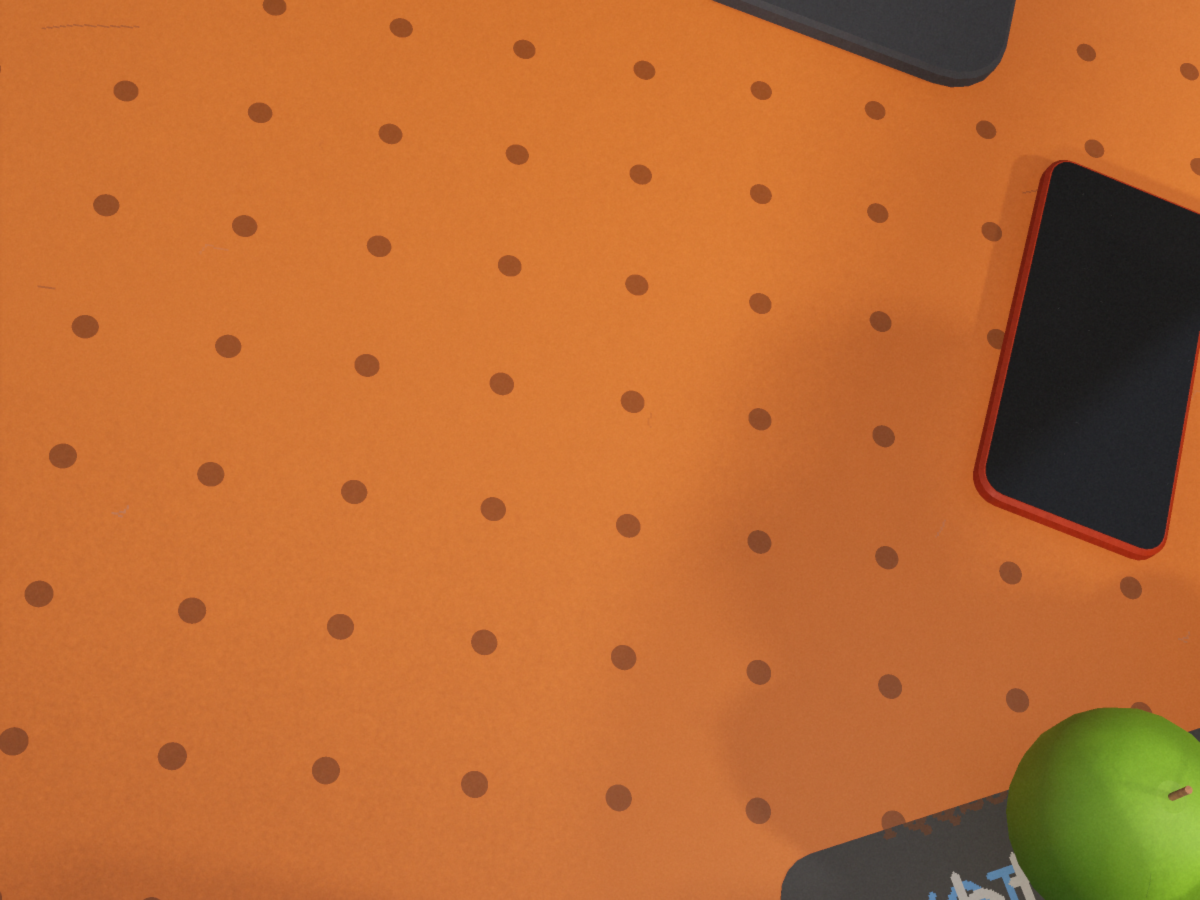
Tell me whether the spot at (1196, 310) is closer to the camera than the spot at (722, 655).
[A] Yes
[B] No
B
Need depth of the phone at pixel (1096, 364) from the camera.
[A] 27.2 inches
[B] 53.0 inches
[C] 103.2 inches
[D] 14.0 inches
A
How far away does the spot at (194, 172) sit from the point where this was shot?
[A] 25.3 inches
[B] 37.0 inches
A
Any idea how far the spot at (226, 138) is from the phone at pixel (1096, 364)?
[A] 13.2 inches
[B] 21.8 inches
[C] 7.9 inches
A
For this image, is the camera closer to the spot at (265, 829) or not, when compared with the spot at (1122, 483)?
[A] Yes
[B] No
A
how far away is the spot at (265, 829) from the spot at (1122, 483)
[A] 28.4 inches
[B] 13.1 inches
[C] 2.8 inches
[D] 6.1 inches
B
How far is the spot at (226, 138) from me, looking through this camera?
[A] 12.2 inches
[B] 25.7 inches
B
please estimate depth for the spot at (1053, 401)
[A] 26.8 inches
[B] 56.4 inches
A
